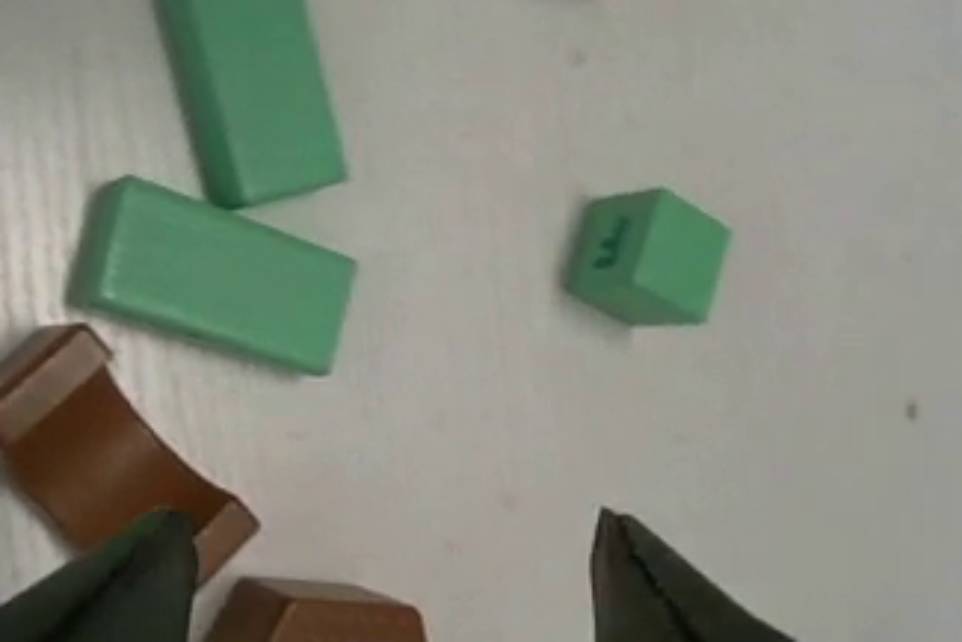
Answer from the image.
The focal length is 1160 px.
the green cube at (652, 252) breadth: 1.6 in
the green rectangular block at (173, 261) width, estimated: 1.2 in
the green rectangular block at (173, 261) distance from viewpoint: 10.1 in
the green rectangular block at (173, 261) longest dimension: 2.5 in
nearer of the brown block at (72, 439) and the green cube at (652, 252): the brown block
